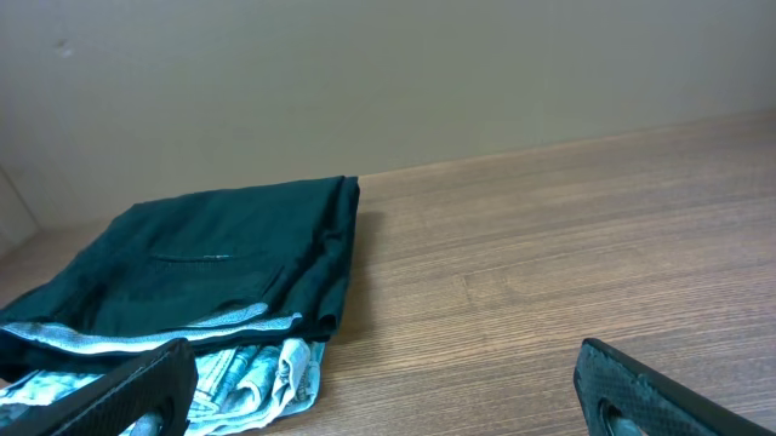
L/R offset to the black garment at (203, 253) from the tips?
(1) left 179 millimeters
(2) right 179 millimeters
1
Question for the scene: gripper goes 100 millimeters ahead in its facing direction — is the black garment still beyond it?
(1) Yes
(2) No
1
